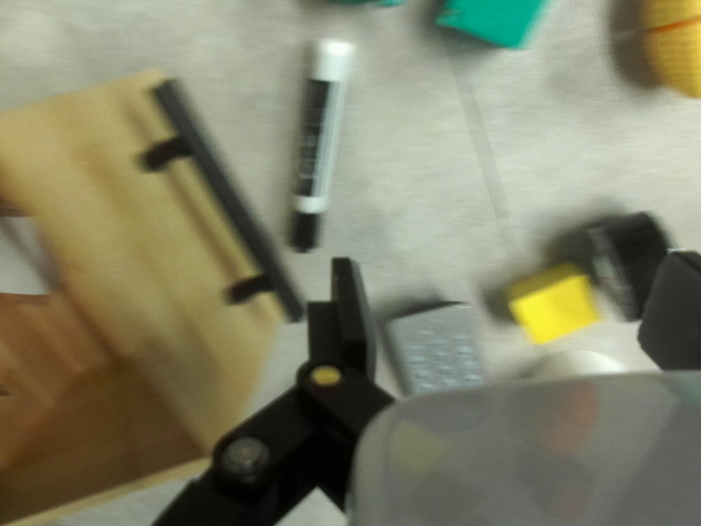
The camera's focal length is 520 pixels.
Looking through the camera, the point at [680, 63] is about 24.7 cm away.
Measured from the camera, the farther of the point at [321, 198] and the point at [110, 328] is the point at [110, 328].
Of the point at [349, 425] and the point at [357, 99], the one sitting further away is the point at [357, 99].
